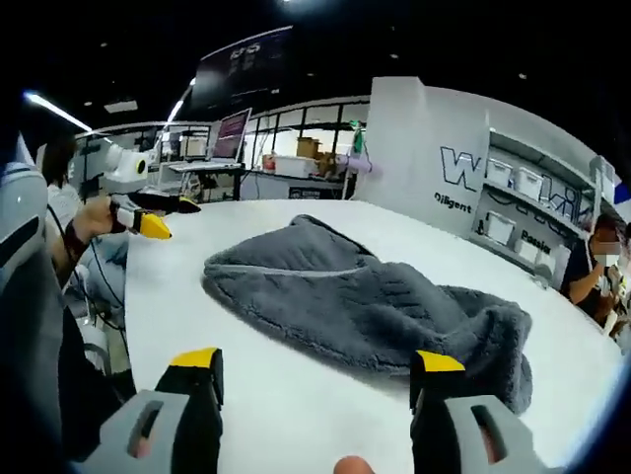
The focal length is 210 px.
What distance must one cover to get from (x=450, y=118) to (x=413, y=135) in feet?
2.049

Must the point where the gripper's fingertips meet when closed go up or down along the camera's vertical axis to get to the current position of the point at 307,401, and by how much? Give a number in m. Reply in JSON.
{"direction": "down", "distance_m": 0.056}

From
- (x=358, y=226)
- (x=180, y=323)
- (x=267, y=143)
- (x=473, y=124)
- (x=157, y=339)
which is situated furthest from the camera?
(x=267, y=143)

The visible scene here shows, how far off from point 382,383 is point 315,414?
66 mm

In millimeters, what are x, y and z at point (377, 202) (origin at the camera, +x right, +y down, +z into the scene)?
(831, -700, 2756)

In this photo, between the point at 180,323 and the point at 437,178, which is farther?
the point at 437,178

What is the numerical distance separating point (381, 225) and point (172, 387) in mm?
746

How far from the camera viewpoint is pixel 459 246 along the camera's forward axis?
0.713 meters

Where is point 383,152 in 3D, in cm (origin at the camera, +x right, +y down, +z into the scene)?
(90.1, -138.2, 251.8)

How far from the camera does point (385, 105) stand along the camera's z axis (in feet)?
7.414

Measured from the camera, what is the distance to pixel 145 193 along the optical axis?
0.259m

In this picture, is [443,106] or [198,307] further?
[443,106]

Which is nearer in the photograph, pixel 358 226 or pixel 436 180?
pixel 358 226

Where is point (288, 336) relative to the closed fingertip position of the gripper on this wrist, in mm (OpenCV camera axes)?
(-37, 19, 47)

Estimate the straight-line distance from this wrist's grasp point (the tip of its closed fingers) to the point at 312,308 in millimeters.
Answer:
79

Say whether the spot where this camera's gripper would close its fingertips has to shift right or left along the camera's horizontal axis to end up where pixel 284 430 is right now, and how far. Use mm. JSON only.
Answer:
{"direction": "left", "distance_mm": 34}

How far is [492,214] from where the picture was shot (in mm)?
1552

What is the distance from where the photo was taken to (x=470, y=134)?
1777mm

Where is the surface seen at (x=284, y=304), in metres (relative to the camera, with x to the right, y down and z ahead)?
(-0.033, 0.052, 0.204)

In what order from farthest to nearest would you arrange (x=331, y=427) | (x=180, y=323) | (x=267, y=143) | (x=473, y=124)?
(x=267, y=143)
(x=473, y=124)
(x=180, y=323)
(x=331, y=427)

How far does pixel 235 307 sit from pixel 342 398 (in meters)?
0.146

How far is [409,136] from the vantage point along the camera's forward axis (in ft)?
7.396

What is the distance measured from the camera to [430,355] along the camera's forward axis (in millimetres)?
87

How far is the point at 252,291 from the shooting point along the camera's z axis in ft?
0.684

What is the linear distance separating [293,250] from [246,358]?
15.5 centimetres

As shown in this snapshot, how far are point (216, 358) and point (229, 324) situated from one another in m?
0.109

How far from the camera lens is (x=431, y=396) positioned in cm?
5.7
